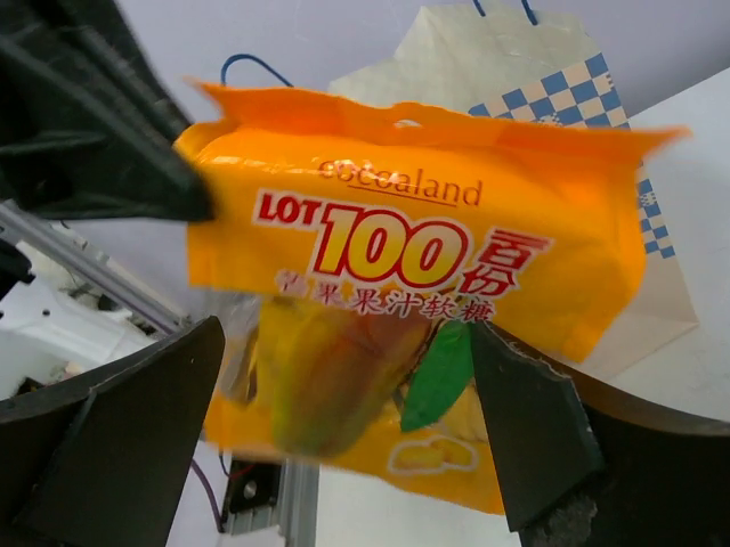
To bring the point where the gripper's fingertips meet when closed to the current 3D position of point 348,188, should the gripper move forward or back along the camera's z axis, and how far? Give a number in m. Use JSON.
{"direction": "back", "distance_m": 0.032}

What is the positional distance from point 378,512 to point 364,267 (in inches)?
15.45

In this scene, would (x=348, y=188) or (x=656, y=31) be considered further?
(x=656, y=31)

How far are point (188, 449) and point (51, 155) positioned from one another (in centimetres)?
10.5

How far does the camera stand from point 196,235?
12.7cm

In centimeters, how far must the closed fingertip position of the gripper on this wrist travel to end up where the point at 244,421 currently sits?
6.2

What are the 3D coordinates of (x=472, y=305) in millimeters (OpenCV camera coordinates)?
(34, 8, 144)

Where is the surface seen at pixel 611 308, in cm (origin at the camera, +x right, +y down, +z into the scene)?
(7.9, 0.9, 14.3)

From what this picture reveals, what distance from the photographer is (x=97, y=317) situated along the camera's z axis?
472 mm

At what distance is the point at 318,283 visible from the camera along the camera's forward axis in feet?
0.433

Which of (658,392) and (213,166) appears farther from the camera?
(658,392)

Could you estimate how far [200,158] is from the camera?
120 mm

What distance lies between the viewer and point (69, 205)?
147mm

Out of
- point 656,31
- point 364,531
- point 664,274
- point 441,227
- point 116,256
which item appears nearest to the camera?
point 441,227

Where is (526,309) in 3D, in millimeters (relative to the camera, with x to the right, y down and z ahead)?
(52, 9, 145)

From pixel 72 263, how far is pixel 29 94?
727mm

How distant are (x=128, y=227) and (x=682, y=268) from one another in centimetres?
76.9

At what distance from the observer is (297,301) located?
0.137 metres

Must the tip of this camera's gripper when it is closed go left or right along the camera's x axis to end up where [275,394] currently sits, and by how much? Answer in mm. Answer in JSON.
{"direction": "left", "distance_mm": 27}

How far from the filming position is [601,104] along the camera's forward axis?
0.876ft

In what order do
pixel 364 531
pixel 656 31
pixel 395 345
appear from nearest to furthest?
pixel 395 345
pixel 364 531
pixel 656 31

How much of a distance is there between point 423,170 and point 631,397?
2.91 inches

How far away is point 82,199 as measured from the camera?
145mm

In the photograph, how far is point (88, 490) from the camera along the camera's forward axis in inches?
3.01

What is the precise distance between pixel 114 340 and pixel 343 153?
1.470 feet

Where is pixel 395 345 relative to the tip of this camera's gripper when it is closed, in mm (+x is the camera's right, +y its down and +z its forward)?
(16, 6, 2)

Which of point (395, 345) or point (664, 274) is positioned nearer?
point (395, 345)
